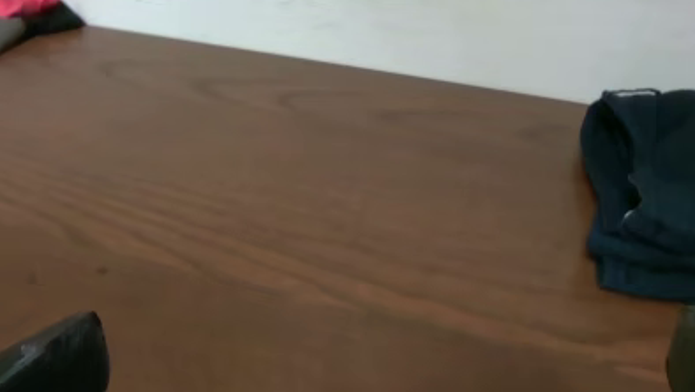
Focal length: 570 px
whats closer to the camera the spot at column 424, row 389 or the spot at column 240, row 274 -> the spot at column 424, row 389
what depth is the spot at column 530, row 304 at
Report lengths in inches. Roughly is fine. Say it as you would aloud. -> fourteen inches
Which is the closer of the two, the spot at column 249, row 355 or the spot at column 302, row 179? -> the spot at column 249, row 355
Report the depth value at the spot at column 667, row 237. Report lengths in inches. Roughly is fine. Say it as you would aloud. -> thirteen inches
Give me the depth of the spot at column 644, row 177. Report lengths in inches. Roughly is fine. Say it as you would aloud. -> fifteen inches
